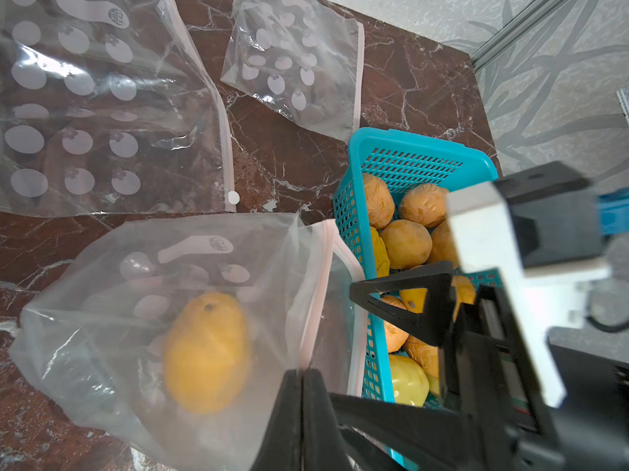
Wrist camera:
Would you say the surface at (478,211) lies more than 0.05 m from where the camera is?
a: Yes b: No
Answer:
a: Yes
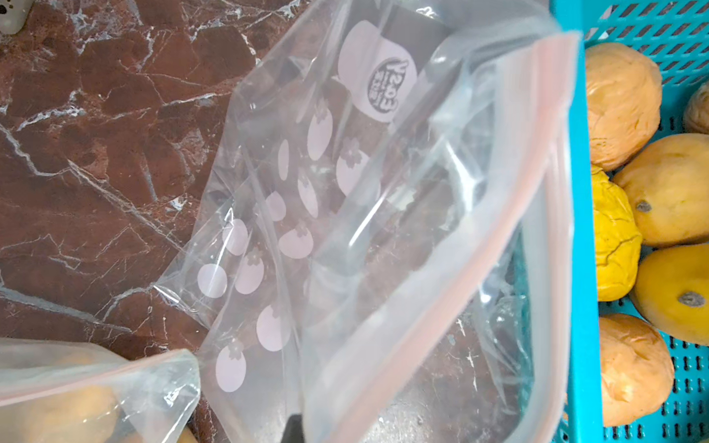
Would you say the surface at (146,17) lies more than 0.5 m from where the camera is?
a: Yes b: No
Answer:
b: No
